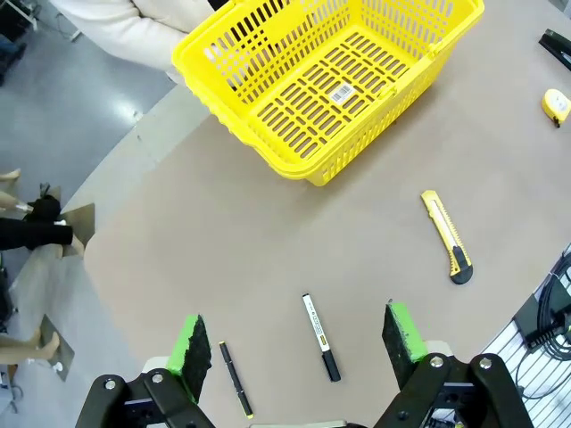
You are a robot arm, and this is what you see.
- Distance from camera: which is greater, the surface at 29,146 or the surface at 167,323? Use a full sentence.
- Between the surface at 29,146 and the surface at 167,323, the object deeper in the scene is the surface at 29,146.
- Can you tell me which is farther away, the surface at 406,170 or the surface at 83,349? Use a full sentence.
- Checking the surface at 406,170 against the surface at 83,349, the farther from the camera turns out to be the surface at 83,349.
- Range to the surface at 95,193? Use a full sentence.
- The surface at 95,193 appears at a camera distance of 68.3in.
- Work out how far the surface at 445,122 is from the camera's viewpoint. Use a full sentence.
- The surface at 445,122 is at a depth of 18.1in.
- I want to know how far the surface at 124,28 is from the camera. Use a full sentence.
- Measured from the camera, the surface at 124,28 is 16.6in away.
